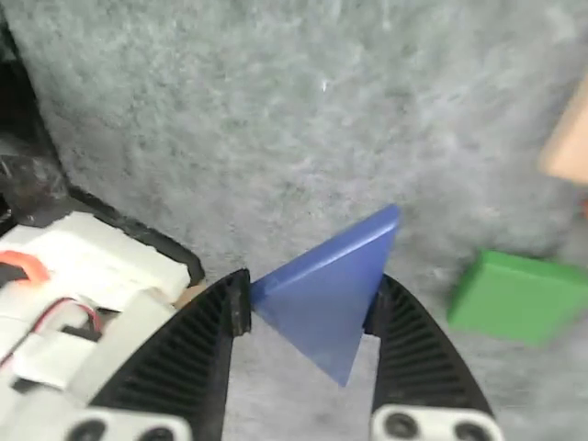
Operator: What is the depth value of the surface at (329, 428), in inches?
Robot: 9.8 in
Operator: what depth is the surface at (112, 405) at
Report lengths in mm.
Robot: 76 mm
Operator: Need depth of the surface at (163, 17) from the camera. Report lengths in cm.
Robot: 12.2 cm
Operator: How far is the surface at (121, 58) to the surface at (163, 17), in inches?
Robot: 0.9 in
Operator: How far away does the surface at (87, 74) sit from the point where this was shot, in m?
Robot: 0.140 m
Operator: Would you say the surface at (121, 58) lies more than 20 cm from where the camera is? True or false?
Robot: False
